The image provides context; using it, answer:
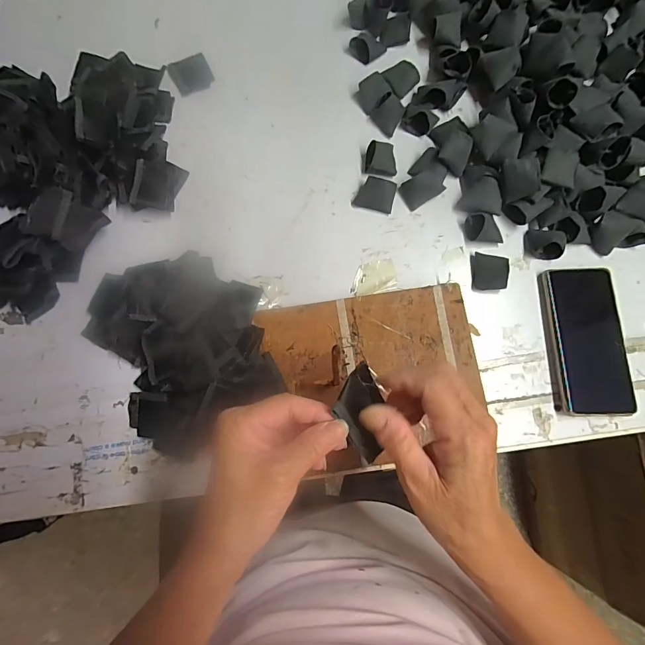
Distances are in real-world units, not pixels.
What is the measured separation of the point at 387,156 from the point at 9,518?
0.575 metres

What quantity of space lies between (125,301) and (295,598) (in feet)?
1.076

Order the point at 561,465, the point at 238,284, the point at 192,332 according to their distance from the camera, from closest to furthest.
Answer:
1. the point at 192,332
2. the point at 238,284
3. the point at 561,465

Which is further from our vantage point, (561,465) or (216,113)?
(561,465)

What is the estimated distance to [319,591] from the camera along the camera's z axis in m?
0.276

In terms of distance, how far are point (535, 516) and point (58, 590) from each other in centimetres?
138.3

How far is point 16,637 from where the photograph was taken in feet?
3.469

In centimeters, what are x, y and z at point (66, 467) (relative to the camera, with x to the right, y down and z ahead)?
(-27.0, 15.3, 39.7)

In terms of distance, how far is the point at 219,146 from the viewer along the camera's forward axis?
46.9 centimetres

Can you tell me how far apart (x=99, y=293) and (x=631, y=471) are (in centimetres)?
94.5

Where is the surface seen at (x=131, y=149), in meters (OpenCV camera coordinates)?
(-0.220, -0.199, 0.434)

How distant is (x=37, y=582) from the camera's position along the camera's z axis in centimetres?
110.6

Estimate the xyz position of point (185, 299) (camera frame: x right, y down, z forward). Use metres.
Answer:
(-0.146, -0.024, 0.401)

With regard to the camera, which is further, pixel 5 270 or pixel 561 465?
pixel 561 465

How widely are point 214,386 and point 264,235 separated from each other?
0.186m

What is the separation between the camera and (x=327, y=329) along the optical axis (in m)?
0.414

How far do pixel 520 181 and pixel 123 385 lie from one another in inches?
19.33

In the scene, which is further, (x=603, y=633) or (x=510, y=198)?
(x=510, y=198)

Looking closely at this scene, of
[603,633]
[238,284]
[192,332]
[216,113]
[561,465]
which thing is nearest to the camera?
[603,633]

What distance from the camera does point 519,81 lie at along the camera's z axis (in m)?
0.449

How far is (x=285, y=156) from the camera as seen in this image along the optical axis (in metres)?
0.471

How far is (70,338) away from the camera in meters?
0.424

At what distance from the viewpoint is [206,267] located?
0.427m
